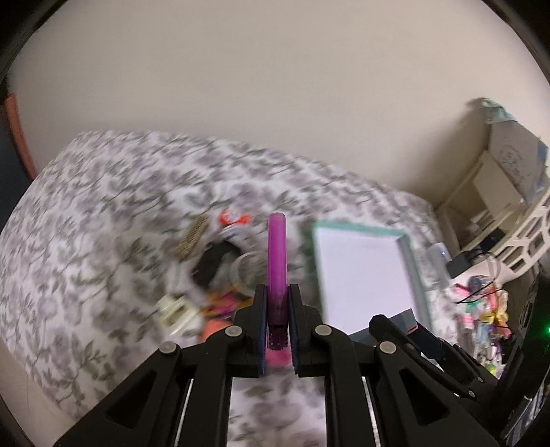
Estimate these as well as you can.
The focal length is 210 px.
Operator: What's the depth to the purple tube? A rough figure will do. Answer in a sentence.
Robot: From the look of it, the purple tube is 0.11 metres from the camera.
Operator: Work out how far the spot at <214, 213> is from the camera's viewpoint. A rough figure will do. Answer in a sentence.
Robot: Measured from the camera, the spot at <214, 213> is 0.37 metres away.
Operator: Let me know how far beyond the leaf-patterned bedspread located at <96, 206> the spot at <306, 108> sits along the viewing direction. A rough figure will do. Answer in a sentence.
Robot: From the viewpoint, the spot at <306, 108> is farther than the leaf-patterned bedspread located at <96, 206> by approximately 0.11 metres.
